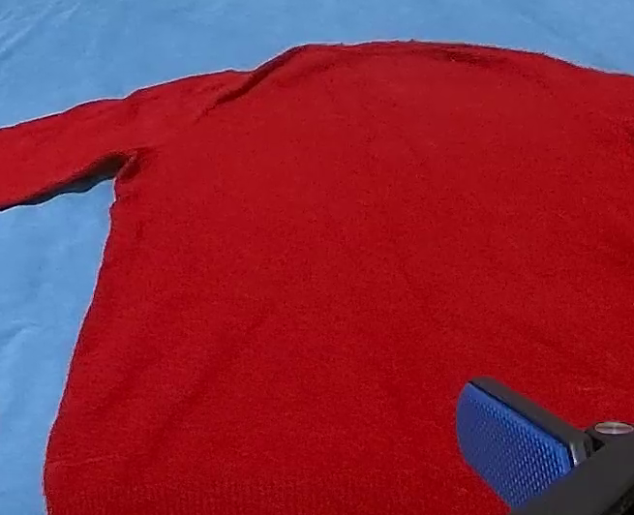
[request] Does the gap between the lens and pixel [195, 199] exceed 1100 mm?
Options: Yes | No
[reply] No
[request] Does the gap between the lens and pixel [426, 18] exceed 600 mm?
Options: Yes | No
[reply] Yes
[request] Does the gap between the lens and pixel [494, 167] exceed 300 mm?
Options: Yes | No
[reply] Yes
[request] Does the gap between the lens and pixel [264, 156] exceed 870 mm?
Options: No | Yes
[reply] No
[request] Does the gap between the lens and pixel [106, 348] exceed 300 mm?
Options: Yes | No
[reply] Yes
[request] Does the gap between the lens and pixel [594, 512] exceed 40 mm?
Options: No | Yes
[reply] Yes
